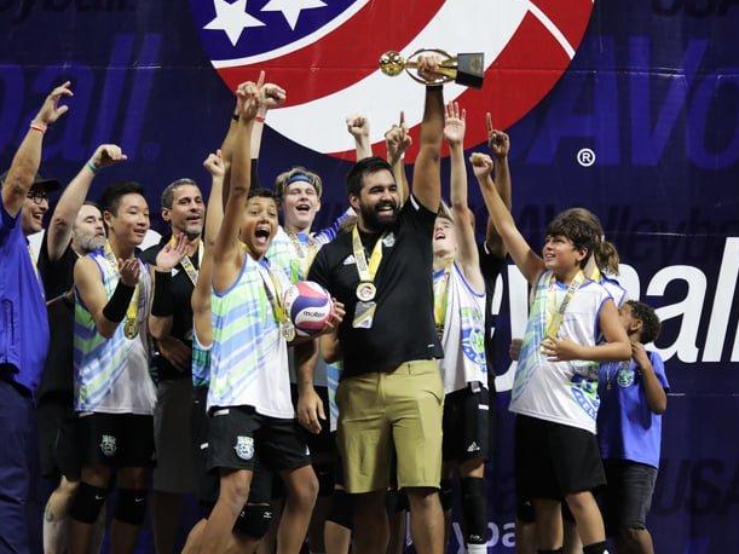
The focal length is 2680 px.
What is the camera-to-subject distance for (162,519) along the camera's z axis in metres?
12.2

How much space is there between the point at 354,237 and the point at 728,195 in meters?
3.02

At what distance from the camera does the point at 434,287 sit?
40.9 feet

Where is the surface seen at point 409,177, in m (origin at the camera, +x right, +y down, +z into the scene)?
(0.21, -0.52, 13.94)

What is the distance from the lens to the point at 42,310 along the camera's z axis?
433 inches

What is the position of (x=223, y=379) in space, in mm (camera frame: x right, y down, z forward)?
(-587, 410, 10738)

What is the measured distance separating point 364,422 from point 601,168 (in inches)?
127

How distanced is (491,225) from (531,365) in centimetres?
105

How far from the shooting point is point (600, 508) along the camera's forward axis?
1306 centimetres

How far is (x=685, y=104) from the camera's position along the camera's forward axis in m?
13.8

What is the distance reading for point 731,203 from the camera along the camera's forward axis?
13.7m

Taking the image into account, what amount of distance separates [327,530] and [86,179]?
1921 millimetres

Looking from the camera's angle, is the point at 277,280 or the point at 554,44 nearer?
the point at 277,280

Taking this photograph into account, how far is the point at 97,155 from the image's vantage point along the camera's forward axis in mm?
11962

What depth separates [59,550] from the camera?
12422mm

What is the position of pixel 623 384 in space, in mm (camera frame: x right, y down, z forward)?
(1175, 495, 12389)

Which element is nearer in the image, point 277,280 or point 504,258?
point 277,280

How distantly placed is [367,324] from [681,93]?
11.1 ft

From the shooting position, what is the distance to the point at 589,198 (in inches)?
541

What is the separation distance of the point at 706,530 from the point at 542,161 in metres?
2.06
